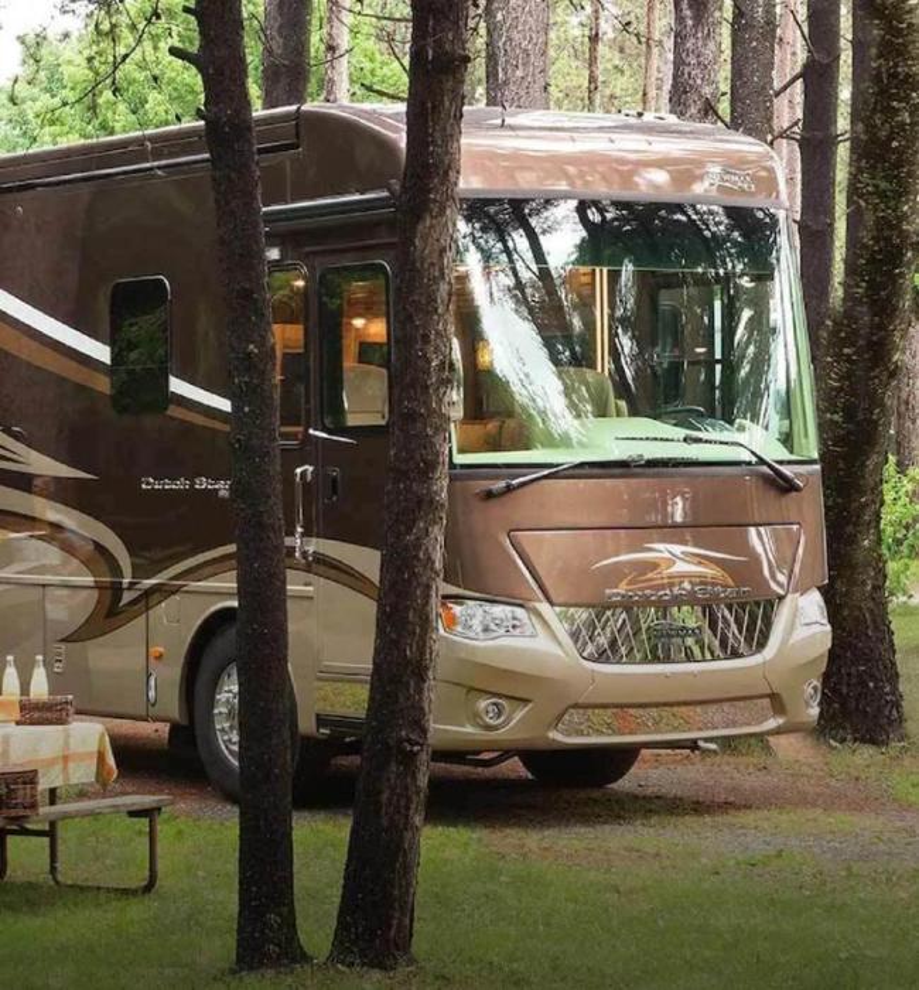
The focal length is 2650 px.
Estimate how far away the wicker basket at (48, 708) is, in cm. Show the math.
Endpoints: (19, 710), (73, 710)
True span ≈ 20.9 cm
Span in pixels = 73 − 19 = 54 px
Depth = focal length × true span / span in pixels = 2650 × 20.9 / 54 = 1025.6 cm
